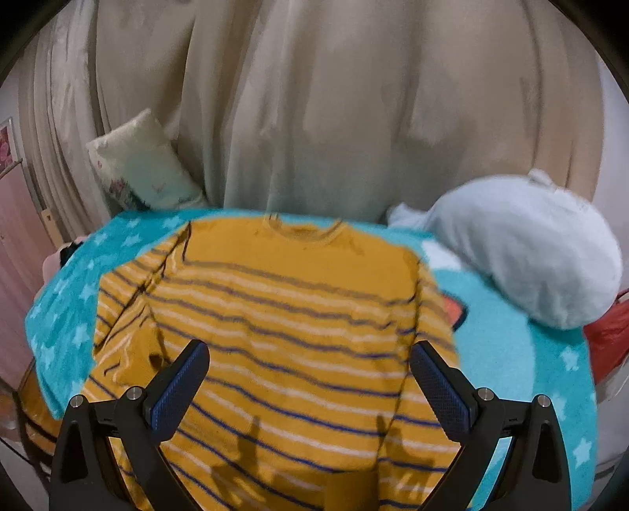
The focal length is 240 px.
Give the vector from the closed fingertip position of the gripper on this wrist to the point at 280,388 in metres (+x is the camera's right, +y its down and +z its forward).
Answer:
(-0.036, 0.097, 0.116)

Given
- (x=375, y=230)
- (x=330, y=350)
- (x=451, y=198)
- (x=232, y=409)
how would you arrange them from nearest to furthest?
(x=232, y=409) < (x=330, y=350) < (x=451, y=198) < (x=375, y=230)

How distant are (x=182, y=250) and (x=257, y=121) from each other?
28.6cm

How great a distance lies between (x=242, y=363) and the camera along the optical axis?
10.54 inches

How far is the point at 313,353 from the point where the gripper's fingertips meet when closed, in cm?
16.1

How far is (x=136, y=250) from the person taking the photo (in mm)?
445

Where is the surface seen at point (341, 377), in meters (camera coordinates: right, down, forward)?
(0.034, 0.123, 0.255)

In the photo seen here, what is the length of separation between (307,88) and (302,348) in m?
0.409

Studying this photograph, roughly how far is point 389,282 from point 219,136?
1.441 ft

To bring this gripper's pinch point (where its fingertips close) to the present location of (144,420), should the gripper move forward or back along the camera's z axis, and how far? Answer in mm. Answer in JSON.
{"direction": "back", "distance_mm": 77}

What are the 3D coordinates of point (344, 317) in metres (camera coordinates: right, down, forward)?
(0.043, 0.063, 0.307)

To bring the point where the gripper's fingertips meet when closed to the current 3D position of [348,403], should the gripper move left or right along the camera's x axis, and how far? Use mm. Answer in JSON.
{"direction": "right", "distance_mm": 40}

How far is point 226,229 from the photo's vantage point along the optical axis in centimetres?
44.4

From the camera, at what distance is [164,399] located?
63 mm

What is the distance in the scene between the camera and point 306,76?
0.314 meters

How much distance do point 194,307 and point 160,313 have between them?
61mm

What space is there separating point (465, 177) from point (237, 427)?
1.737ft

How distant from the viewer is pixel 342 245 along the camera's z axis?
395mm

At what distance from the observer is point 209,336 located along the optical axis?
0.963 ft

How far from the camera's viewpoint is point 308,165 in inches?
17.31

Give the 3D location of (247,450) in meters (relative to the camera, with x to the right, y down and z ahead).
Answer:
(-0.066, 0.188, 0.192)

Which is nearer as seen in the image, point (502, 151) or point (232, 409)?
point (232, 409)

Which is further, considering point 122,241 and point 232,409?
point 122,241

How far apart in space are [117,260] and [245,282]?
1.173ft

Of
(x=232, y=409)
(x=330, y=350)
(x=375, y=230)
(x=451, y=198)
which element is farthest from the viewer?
(x=375, y=230)

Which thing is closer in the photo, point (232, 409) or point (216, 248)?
point (232, 409)

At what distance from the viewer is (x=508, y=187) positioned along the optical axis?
25.5 centimetres
